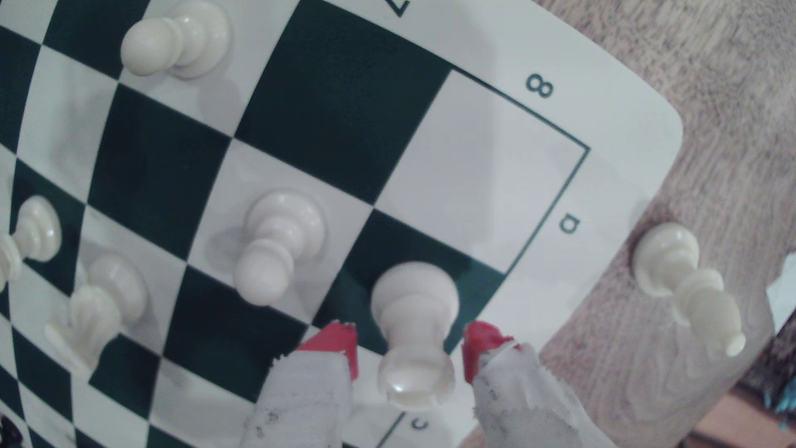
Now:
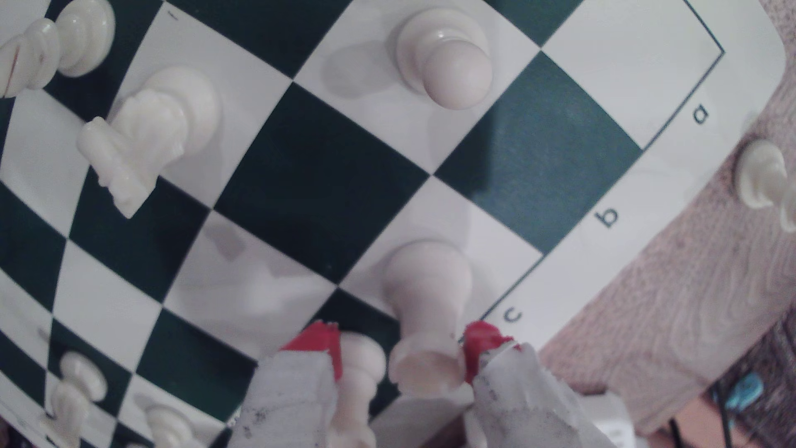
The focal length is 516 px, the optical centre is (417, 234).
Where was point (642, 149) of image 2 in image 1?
[504, 274]
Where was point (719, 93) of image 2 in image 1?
[591, 195]
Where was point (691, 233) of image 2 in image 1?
[590, 333]
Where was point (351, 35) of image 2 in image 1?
[219, 224]
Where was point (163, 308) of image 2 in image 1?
[151, 424]
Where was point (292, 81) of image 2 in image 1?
[189, 264]
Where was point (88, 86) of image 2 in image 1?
[58, 266]
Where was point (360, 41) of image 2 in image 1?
[227, 228]
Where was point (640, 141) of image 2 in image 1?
[500, 266]
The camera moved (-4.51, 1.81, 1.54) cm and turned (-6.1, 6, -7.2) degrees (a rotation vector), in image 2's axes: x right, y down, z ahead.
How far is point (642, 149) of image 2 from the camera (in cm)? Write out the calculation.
In image 1: (504, 274)
Lens distortion: too large to triangulate
Estimated depth ≈ 10.9 cm
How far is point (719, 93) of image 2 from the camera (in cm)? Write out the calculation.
In image 1: (591, 195)
Lens distortion: too large to triangulate
Estimated depth ≈ 10.2 cm
